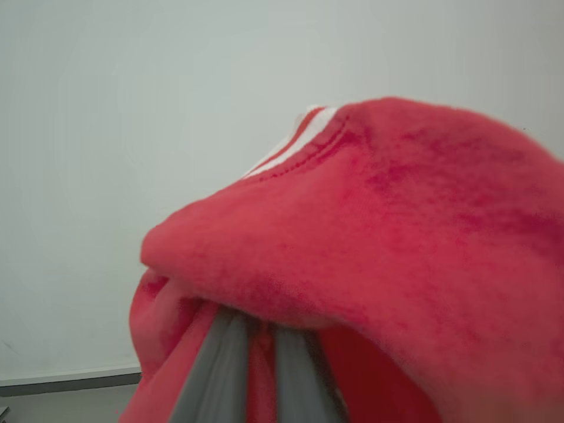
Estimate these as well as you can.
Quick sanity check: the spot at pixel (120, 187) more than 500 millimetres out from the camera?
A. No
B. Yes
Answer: B.
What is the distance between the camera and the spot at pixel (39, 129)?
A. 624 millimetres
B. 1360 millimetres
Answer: A.
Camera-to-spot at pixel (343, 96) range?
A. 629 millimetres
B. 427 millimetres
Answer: A.
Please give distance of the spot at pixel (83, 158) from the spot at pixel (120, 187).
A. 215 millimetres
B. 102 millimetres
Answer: B.
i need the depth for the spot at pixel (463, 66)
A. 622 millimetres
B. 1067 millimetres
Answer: A.
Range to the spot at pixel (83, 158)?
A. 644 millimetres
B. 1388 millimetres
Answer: A.
